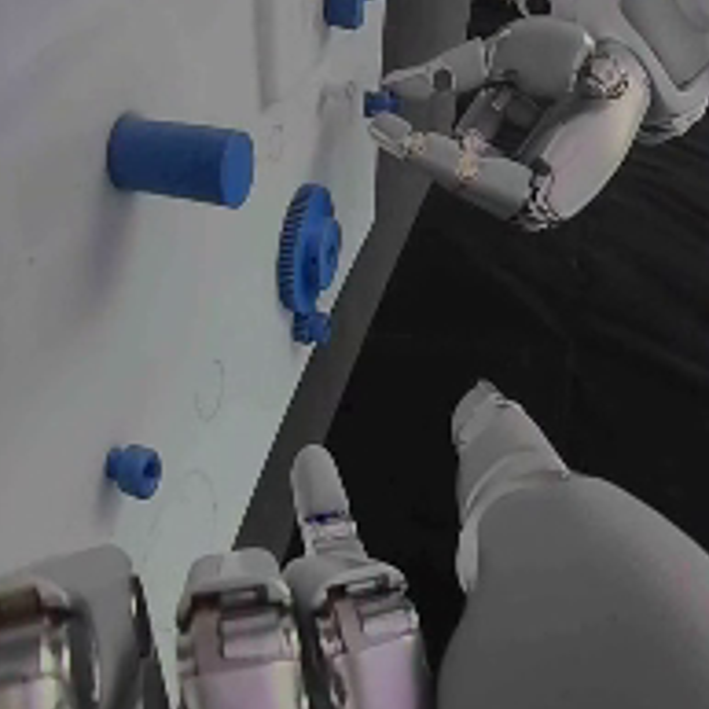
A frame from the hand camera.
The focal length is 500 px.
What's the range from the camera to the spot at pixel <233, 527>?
I'd estimate 0.268 metres.
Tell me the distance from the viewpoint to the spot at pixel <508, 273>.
Roughly 1.144 metres.
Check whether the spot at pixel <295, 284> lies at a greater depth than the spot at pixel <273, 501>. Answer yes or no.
no
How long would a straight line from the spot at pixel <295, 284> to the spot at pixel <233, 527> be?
I'd say 0.112 metres.
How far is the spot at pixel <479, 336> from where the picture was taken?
It's about 1.008 metres away.
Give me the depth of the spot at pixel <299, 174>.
The spot at pixel <299, 174> sits about 0.275 metres away.
